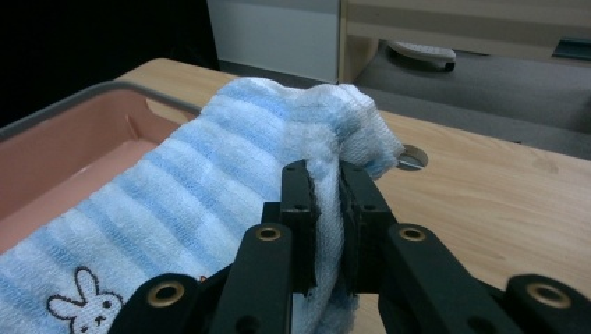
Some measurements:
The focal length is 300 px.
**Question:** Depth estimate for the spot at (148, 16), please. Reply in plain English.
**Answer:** 137.9 cm or so.

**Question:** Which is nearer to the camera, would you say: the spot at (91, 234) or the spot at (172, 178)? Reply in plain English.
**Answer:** The spot at (91, 234) is closest.

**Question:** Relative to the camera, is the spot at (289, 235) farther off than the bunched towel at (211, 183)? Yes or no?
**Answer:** no

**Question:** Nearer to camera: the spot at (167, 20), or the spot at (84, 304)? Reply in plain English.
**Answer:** The spot at (84, 304), by the look of it.

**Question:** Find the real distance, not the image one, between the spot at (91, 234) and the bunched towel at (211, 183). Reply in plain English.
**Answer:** That's roughly 4.7 cm.

